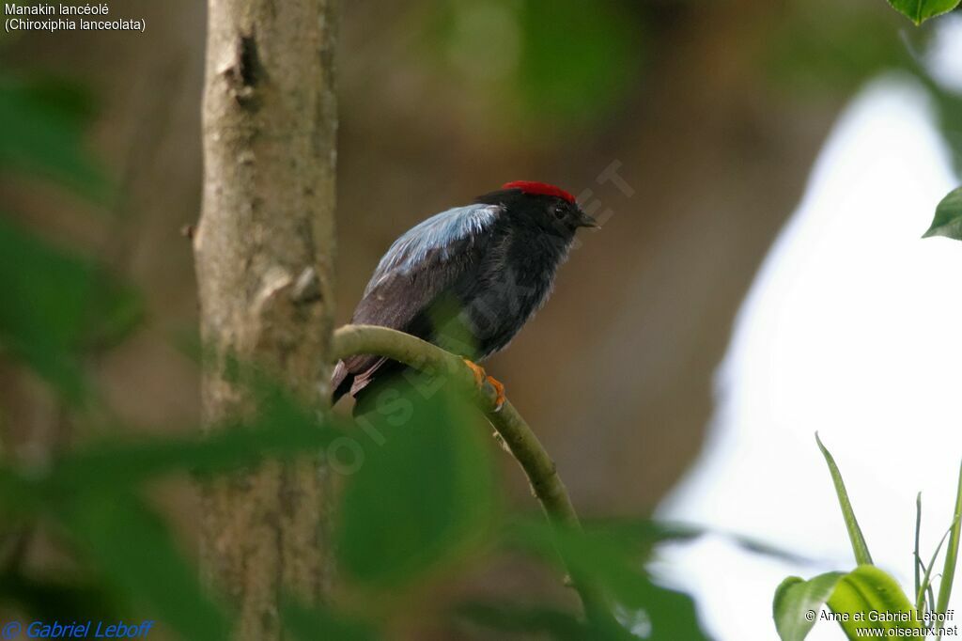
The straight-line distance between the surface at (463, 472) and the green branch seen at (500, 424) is 23.8 cm.
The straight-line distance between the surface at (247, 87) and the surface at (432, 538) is 13.3 cm.
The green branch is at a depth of 57.1 cm.
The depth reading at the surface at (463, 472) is 33.3 cm.
